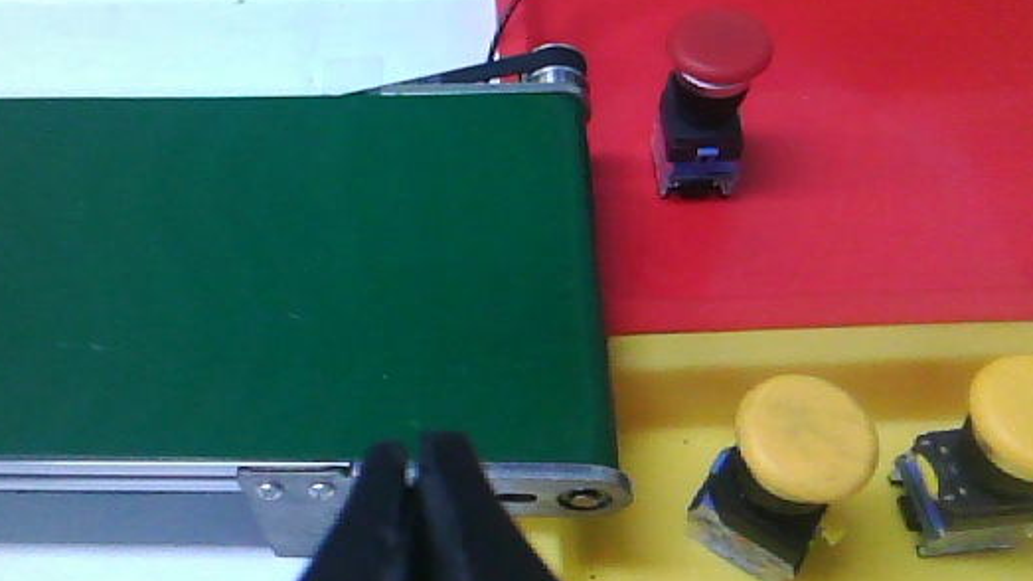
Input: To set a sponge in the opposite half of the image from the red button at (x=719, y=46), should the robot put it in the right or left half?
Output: Left.
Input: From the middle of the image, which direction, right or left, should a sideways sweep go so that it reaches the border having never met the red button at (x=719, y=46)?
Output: Left.
